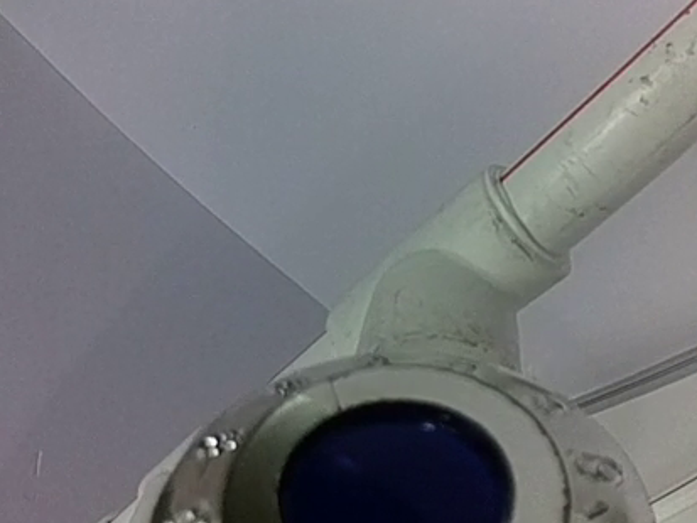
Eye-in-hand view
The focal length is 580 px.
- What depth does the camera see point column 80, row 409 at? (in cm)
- 54.5 centimeters.
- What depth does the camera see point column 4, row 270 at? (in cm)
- 55.5 centimeters.
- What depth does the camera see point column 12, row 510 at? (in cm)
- 45.9 centimeters.
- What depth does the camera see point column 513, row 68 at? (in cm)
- 46.3 centimeters.
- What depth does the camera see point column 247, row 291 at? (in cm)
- 72.7 centimeters.
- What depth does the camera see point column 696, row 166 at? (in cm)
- 44.6 centimeters.
